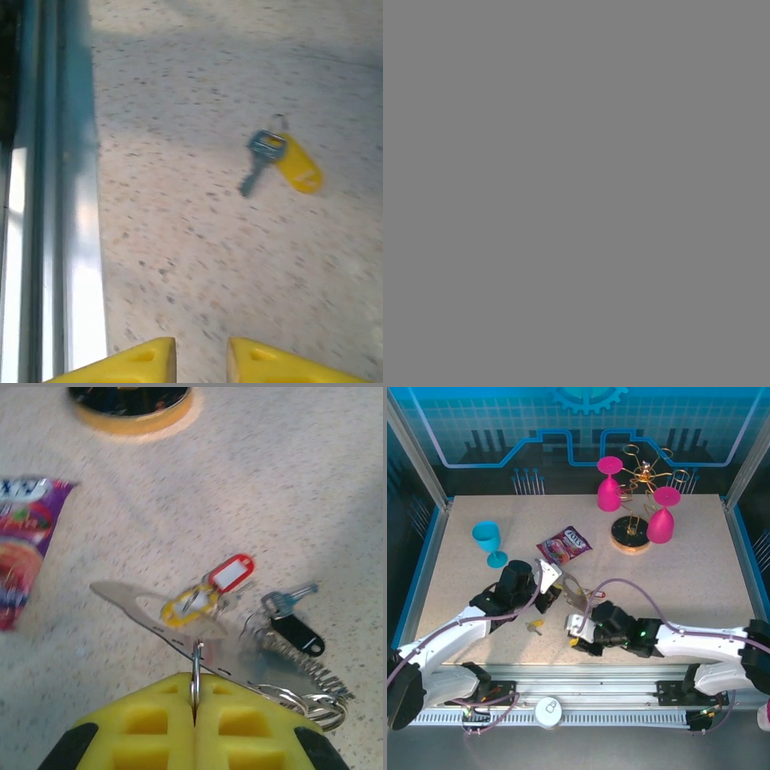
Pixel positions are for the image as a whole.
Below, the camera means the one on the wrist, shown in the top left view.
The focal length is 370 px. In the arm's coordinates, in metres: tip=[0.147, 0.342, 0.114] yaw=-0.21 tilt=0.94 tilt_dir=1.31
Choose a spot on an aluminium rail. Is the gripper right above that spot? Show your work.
Aluminium rail: pixel (36, 226)
Where the gripper would land: (188, 381)
Offset right in the image: about -0.092 m
Offset up in the image: about 0.086 m
Image right, in the arm's axes = (cos(yaw), sin(yaw)) = (cos(-0.21), sin(-0.21)) = (0.978, -0.208)
Image up, in the arm's axes = (-sin(yaw), cos(yaw)) = (0.208, 0.978)
Move = offset right * image right + offset up * image up = -0.092 * (0.978, -0.208) + 0.086 * (0.208, 0.978) = (-0.072, 0.103) m
Goal = tip + move = (0.147, 0.342) + (-0.072, 0.103) = (0.075, 0.445) m
Length of the move = sqrt((-0.072)^2 + 0.103^2) = 0.126 m
Lined up (within 0.02 m)? 0.126 >= 0.02, so no
